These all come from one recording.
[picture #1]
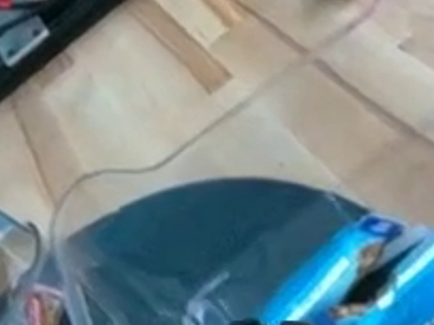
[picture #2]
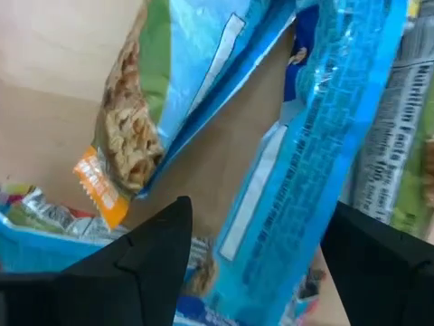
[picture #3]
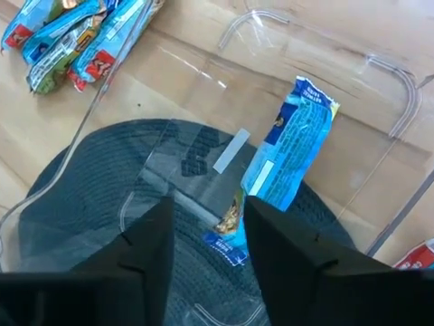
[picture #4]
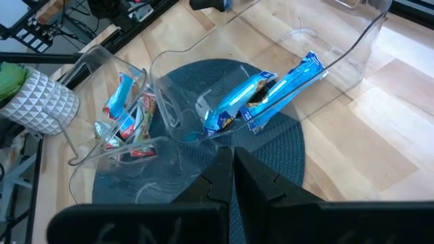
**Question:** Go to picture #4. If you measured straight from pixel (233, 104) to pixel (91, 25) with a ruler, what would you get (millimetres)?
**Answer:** 1721

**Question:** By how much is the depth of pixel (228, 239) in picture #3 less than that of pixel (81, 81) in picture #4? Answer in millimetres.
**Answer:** 437

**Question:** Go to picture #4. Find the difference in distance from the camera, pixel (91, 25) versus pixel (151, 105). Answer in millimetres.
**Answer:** 1187

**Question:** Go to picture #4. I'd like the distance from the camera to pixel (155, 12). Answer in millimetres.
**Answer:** 601

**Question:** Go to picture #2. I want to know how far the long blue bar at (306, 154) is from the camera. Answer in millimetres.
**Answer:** 81

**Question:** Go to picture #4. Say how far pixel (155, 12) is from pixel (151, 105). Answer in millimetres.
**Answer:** 330

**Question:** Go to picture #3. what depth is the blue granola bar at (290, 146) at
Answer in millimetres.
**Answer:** 193

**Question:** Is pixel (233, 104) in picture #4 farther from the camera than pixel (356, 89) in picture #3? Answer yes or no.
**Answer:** Yes

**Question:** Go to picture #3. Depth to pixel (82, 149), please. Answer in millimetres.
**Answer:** 283

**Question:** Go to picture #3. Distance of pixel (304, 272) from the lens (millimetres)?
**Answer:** 68

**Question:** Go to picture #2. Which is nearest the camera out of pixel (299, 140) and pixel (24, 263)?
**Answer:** pixel (299, 140)

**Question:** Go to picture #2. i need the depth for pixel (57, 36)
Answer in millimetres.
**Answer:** 110

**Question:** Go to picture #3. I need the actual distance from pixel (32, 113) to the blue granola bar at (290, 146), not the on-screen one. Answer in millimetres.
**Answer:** 285

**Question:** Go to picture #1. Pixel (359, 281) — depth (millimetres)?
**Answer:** 334

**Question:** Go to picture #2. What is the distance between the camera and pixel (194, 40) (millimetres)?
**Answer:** 88

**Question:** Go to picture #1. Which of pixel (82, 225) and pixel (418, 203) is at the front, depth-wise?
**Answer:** pixel (418, 203)

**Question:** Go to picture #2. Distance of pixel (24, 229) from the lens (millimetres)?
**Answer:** 97

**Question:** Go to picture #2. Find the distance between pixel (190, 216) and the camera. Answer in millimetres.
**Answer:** 99

